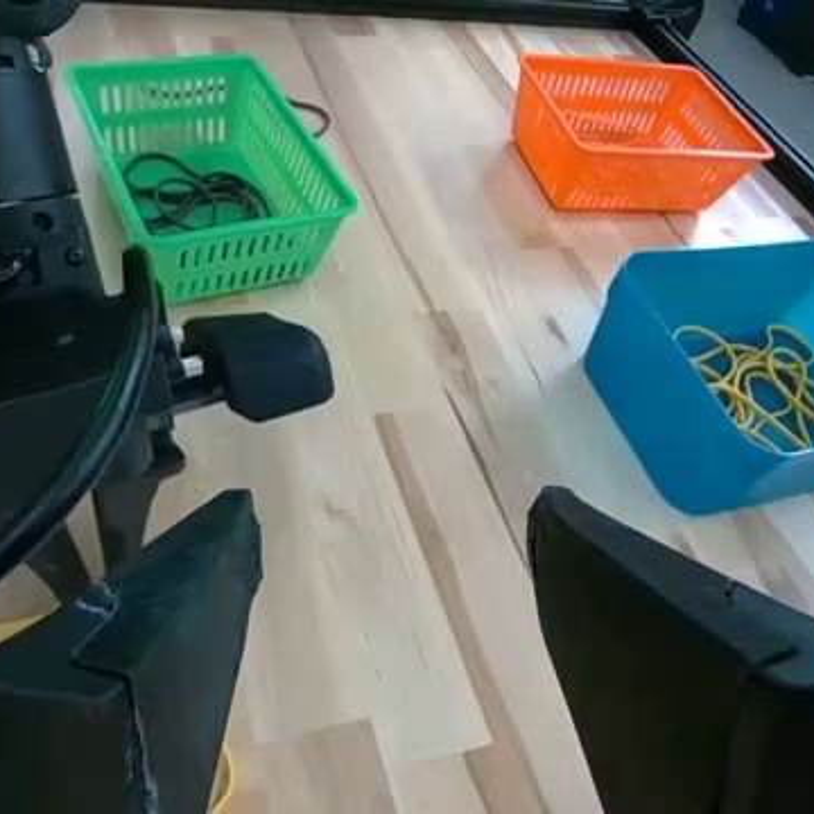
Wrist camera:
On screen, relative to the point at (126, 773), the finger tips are higher.
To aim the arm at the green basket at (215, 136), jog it 87 millimetres left and 48 millimetres up.
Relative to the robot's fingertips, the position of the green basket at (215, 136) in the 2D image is higher.
